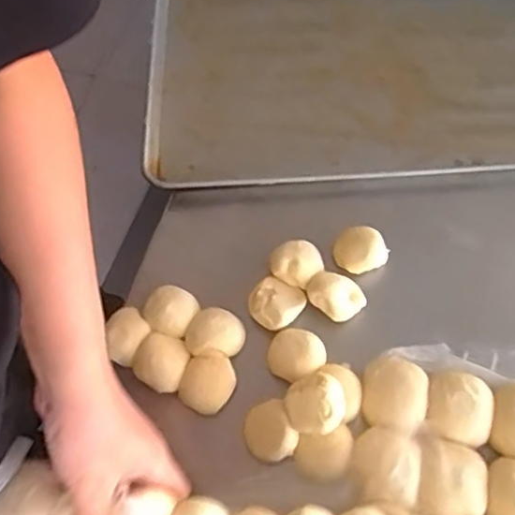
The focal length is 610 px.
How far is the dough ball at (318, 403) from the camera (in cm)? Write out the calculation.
Endpoints: (318, 371), (318, 435)
Physical size ≈ 5.8 cm
Apparent size = 435 - 371 = 64 px
Distance from the camera = focal length * physical size / apparent size = 610 * 5.8 / 64 = 55.3 cm
